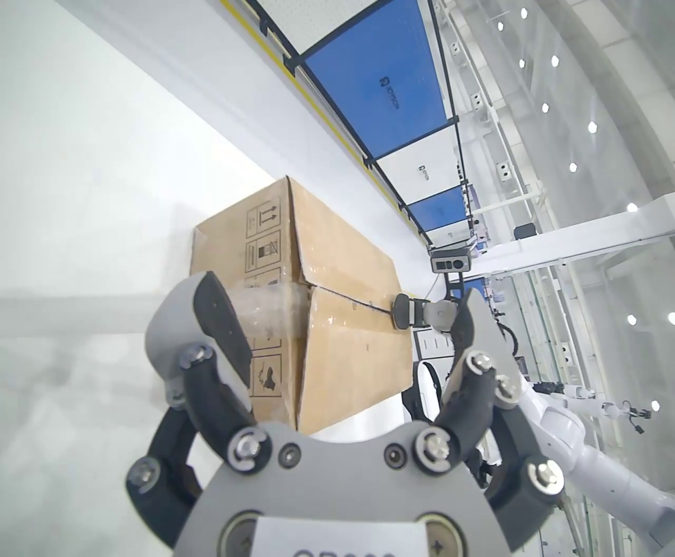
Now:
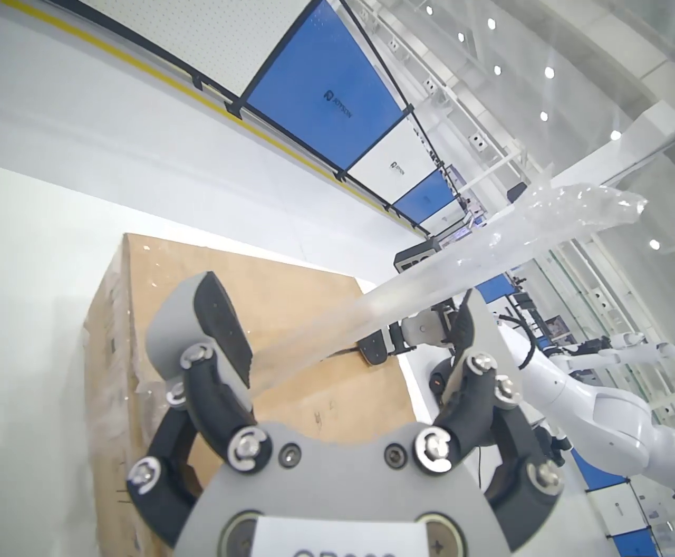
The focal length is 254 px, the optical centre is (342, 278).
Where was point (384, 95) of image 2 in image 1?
[435, 96]
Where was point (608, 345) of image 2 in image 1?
[561, 391]
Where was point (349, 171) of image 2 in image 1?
[378, 160]
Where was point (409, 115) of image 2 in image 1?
[452, 125]
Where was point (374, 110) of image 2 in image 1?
[420, 109]
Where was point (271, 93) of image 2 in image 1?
[331, 61]
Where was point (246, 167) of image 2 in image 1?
[286, 126]
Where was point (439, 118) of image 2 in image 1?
[474, 135]
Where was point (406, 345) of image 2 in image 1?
[423, 323]
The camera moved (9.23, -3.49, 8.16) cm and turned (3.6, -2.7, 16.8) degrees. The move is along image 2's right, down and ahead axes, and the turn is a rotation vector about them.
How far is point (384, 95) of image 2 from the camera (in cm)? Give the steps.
In image 1: (435, 96)
Lens distortion: too large to triangulate
Depth ~ 232.6 cm
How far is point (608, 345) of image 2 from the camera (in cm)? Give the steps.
In image 1: (561, 391)
Lens distortion: too large to triangulate
Depth ~ 152.1 cm
